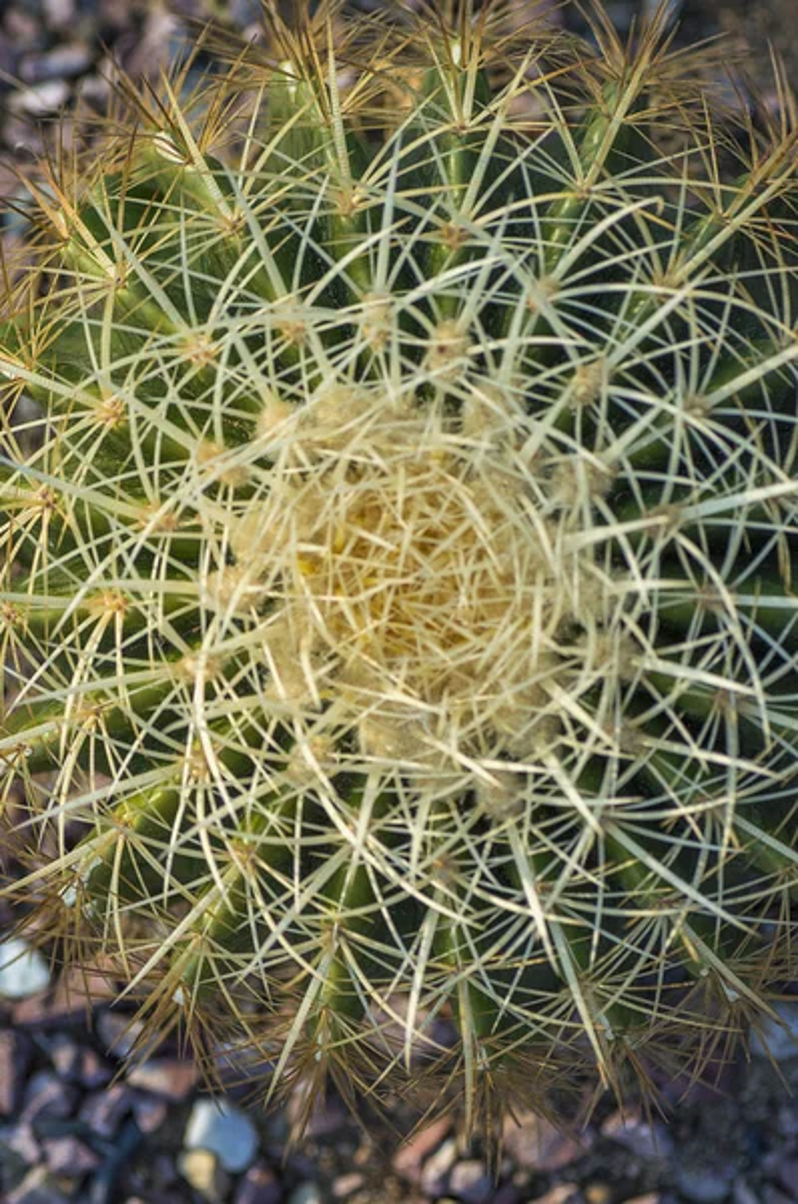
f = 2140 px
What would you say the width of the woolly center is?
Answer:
Just about 0.109 metres.
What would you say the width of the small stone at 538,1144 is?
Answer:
Just about 0.018 metres.
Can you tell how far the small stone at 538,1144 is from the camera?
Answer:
Around 0.759 metres.
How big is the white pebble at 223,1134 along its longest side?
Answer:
0.028 metres end to end.
